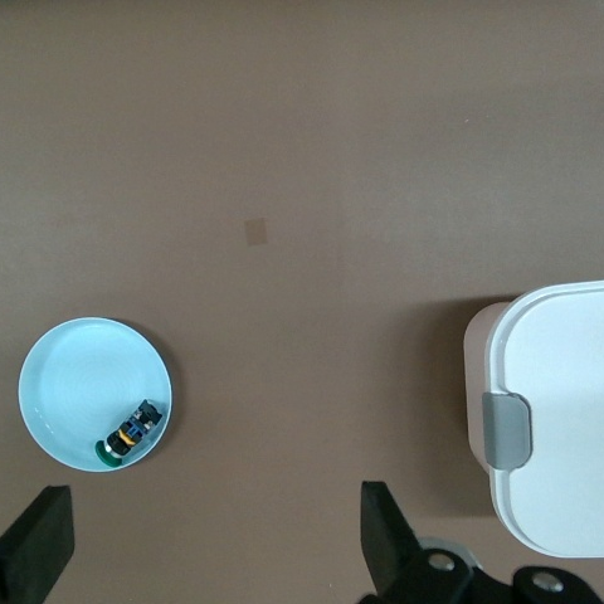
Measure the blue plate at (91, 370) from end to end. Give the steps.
Real size ~ 18.2 cm
Edge pixels: (95, 318), (95, 471)
Size in the image = 471 - 318 = 153 px
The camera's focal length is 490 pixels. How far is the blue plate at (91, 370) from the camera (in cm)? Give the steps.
Distance = focal length * real size / size in the image = 490 * 18.2 / 153 = 58.3 cm
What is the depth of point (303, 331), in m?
0.570
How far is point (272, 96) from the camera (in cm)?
55.7
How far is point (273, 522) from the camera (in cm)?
58.6
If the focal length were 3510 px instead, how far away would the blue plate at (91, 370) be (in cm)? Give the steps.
Distance = focal length * real size / size in the image = 3510 * 18.2 / 153 = 417.5 cm
